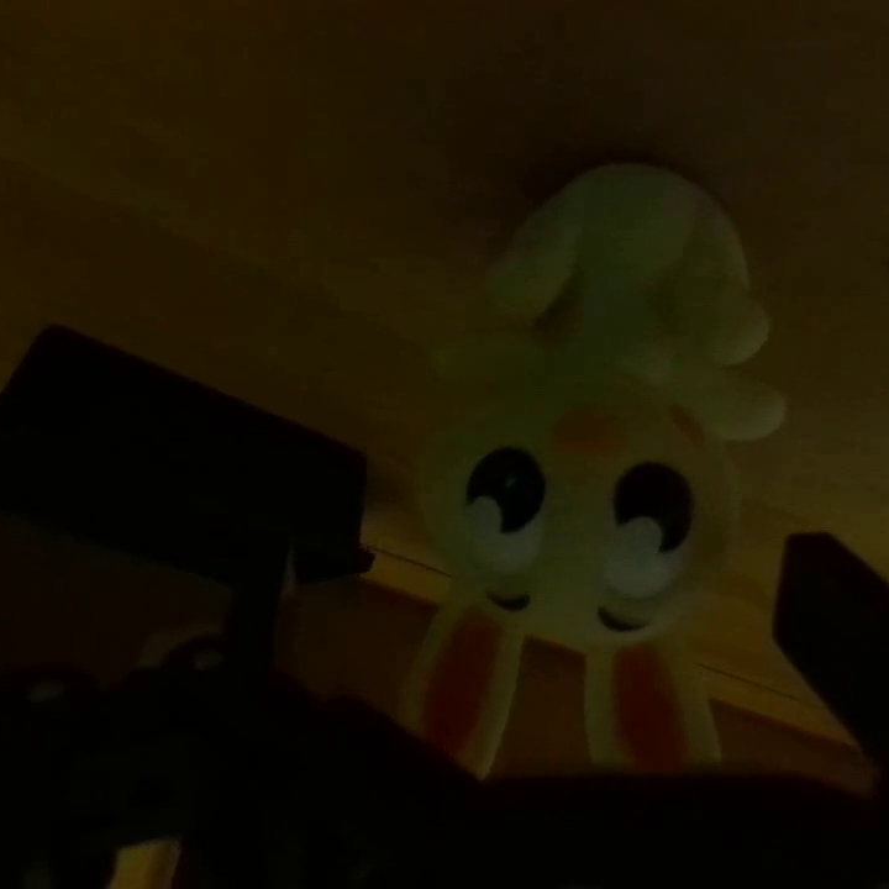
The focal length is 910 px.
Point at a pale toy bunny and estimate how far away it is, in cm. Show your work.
Location: (578, 479)
Opposite edges: (435, 445), (736, 502)
Span in pixels = √((736 - 435)² + (502 - 445)²) = 306 px
Actual span ≈ 5.4 cm
Depth = focal length · actual span / span in pixels = 910 · 5.4 / 306 = 16.1 cm
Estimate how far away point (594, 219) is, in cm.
18.5
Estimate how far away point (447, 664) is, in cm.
16.6
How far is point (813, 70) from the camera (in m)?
0.159
